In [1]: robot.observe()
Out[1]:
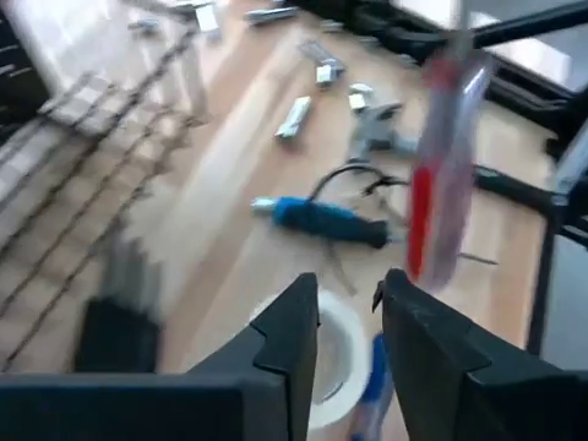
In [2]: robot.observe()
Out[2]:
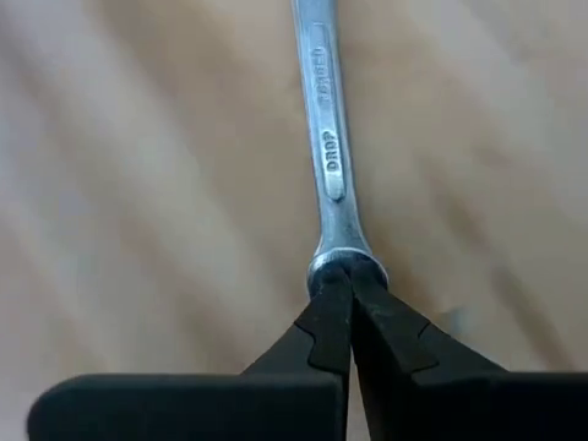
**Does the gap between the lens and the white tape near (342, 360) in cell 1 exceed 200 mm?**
Yes

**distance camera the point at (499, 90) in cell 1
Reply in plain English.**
Looks like 557 mm.

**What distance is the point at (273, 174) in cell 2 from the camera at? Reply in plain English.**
About 91 mm.

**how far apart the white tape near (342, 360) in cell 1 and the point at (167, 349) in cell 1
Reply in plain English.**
Around 161 mm.

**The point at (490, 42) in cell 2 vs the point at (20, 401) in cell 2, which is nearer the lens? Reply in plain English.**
Pretty sure it's the point at (490, 42) in cell 2.

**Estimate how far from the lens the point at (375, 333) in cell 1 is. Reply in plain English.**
Its depth is about 393 mm.

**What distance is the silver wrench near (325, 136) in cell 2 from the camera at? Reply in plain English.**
Roughly 89 mm.

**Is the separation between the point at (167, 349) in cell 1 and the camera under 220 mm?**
No

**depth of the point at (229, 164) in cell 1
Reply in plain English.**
About 444 mm.

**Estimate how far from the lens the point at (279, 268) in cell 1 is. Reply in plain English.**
405 mm from the camera.

